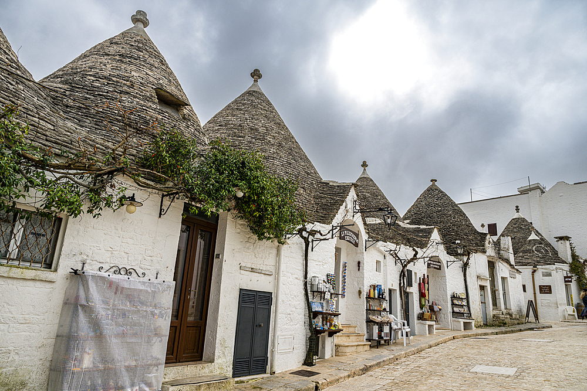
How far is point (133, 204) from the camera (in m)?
5.988
